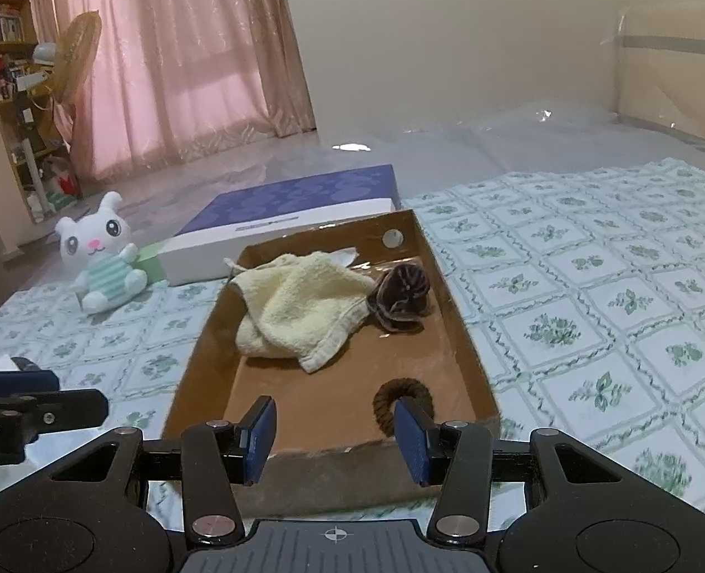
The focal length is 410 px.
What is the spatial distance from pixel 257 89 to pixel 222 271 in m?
1.665

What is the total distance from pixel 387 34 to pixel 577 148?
72.8cm

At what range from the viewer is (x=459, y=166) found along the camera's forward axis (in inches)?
34.03

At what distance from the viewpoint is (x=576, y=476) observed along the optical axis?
72mm

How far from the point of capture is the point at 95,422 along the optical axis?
166 mm

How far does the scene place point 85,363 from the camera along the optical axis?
46.1 cm

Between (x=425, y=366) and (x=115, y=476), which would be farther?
(x=425, y=366)

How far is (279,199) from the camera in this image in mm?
688

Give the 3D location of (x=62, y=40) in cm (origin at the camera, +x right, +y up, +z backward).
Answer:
(-123.9, 109.9, -124.7)

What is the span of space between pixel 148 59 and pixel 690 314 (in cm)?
234.9

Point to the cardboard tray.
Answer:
[470, 367]

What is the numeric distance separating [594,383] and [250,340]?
308 millimetres

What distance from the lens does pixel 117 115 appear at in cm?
187.1

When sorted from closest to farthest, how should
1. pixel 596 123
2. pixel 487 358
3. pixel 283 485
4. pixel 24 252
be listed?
pixel 283 485
pixel 487 358
pixel 596 123
pixel 24 252

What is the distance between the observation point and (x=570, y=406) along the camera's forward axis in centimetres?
27.6

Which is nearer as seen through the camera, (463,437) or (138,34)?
(463,437)

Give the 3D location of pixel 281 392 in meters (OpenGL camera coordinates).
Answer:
(-0.063, -0.094, -0.358)

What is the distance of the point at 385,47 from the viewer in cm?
122.7
